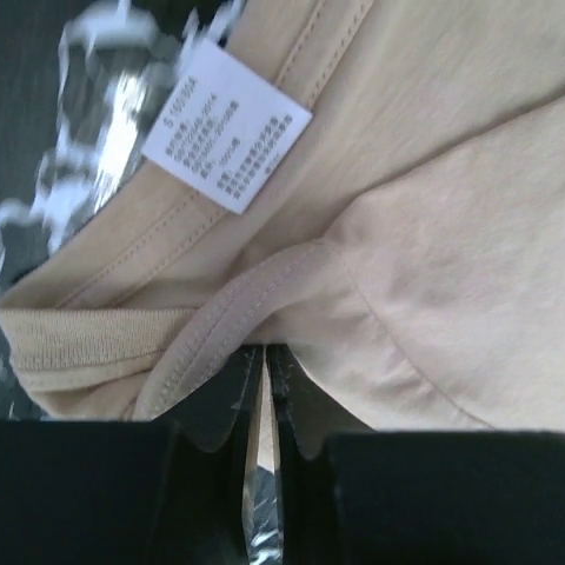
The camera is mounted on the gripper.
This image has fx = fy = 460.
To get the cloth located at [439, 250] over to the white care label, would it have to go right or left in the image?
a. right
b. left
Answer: b
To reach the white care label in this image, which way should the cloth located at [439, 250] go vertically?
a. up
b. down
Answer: a
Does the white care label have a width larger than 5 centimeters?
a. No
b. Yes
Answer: a
